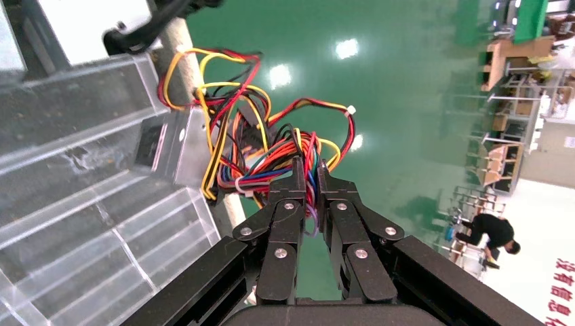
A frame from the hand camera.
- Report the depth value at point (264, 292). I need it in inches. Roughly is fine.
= 3
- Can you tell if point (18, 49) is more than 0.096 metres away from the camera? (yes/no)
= Yes
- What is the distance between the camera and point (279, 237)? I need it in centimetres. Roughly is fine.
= 10
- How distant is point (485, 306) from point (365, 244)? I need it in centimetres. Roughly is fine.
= 3
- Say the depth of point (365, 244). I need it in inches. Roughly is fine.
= 4
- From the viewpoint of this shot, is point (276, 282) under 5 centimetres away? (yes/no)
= No
